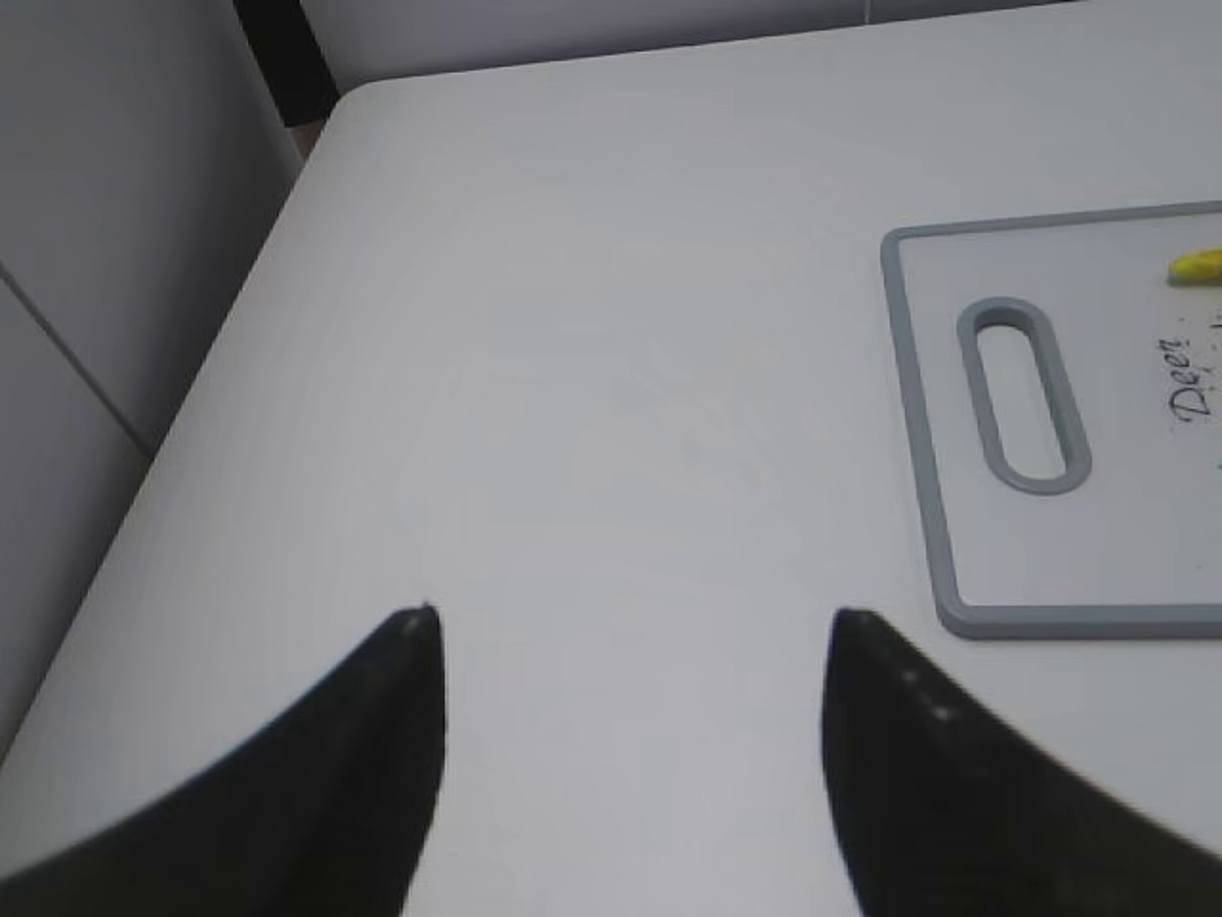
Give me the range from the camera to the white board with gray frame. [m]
0.405m.
